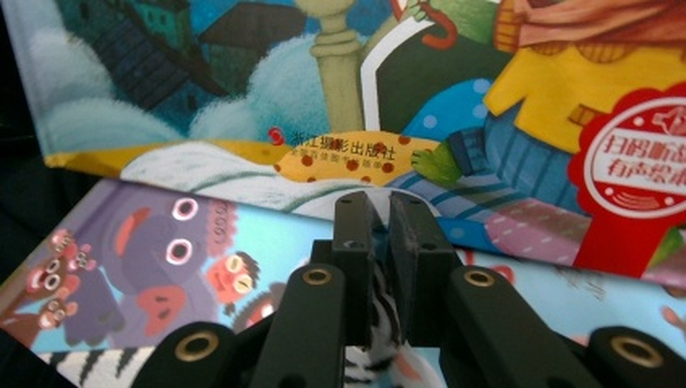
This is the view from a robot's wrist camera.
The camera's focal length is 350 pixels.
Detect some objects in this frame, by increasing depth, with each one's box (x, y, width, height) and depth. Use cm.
- colorful children's book: [2, 0, 684, 288], 9.4 cm
- colorful children's book: [0, 179, 686, 207], 11.8 cm

